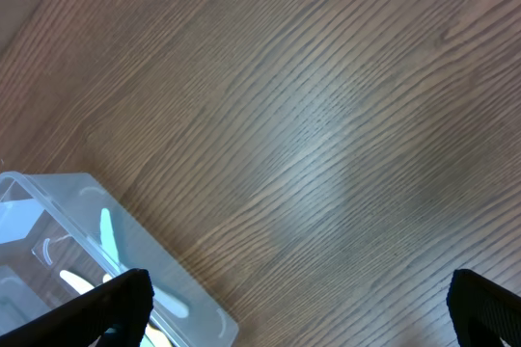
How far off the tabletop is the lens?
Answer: It's 0.351 meters up.
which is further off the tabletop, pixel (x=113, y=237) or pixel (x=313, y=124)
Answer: Pixel (x=113, y=237) is higher.
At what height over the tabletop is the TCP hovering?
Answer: The tips are 0.262 meters up.
